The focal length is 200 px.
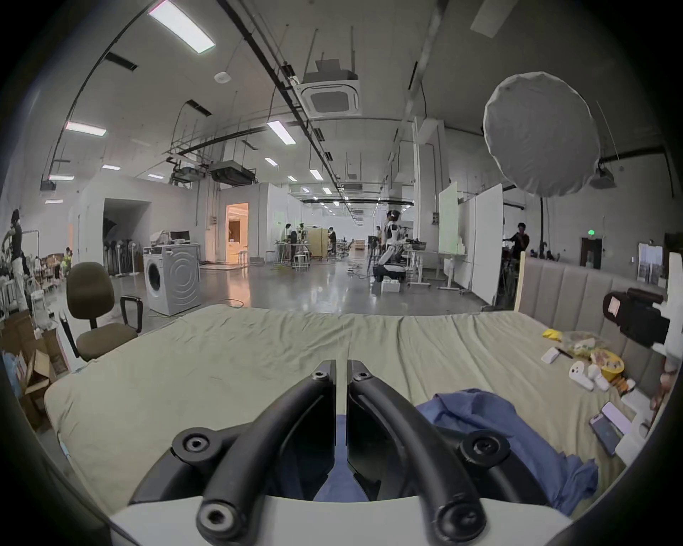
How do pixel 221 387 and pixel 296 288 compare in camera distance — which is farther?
pixel 296 288

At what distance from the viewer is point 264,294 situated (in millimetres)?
3392

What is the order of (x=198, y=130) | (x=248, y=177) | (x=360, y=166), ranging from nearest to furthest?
1. (x=198, y=130)
2. (x=248, y=177)
3. (x=360, y=166)

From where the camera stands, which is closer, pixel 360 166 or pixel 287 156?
pixel 287 156

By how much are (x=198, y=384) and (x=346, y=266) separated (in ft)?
19.207

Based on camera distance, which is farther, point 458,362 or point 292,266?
point 292,266

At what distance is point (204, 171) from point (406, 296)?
7878 millimetres

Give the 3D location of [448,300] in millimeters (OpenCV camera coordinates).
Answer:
(1729, 436, 2973)

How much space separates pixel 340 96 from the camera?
2.439 metres

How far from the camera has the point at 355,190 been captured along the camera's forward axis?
7428 millimetres

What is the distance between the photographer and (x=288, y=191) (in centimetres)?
768.2

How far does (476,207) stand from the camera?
116.00 inches

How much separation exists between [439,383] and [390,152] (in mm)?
7871

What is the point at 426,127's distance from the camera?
3.378 metres

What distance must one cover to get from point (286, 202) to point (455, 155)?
663.1 cm

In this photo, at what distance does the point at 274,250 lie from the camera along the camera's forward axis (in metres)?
6.957

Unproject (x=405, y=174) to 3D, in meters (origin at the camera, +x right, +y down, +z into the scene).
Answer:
(2.321, -3.617, 6.565)

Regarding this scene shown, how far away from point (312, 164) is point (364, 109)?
9.650 feet

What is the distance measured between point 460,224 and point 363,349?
4.090 metres

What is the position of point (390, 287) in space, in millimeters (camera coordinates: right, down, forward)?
(865, 244, 3502)

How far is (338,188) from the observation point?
7412 mm

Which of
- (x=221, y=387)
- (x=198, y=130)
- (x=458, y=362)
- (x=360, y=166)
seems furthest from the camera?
(x=360, y=166)

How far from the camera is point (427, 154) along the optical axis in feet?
17.285
